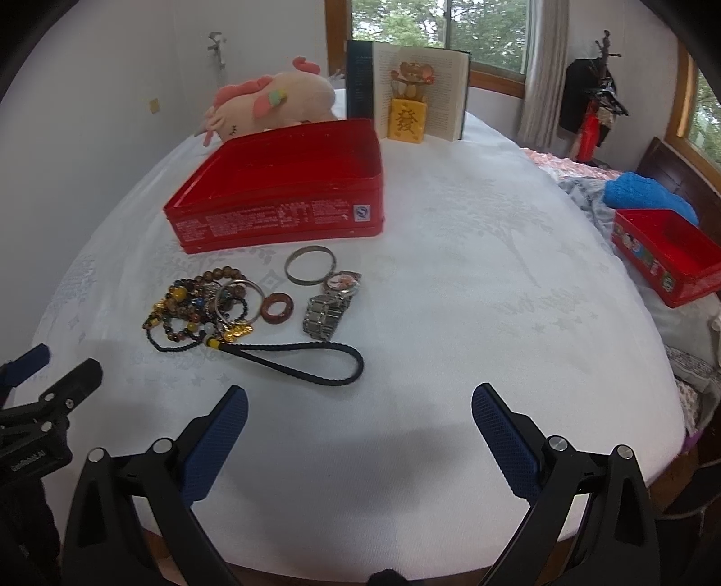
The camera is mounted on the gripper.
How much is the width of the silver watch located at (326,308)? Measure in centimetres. Around 2.6 cm
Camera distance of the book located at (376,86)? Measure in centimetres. Around 37.7 cm
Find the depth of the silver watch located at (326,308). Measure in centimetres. Around 21.8 cm
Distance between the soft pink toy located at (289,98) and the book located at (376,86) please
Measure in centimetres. Around 19.1 cm
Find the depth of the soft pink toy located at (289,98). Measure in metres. Around 0.438 m
